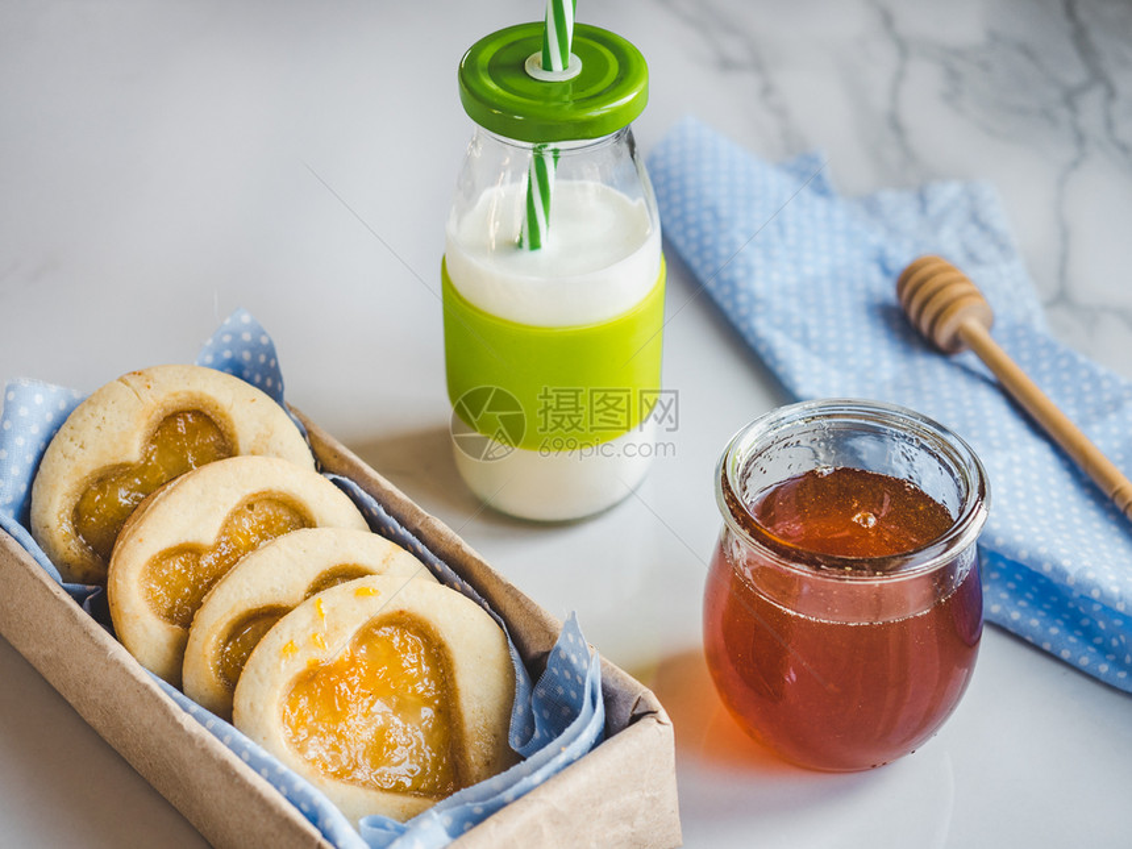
End to end, the green bottle cap spans about 51 millimeters.
The jam-filled cookie at [145, 453] has a depth from the camera of 553 millimeters.
For the glass milk bottle, the width is 63 millimeters.
Edge to edge, the heart-shaped cookie at [383, 694] spans 70 millimeters.
The bigger of the two, the glass milk bottle or the jam-filled cookie at [145, 453], is the glass milk bottle.
The real width of the green and white striped straw at [539, 196] is roughly 6 millimeters.
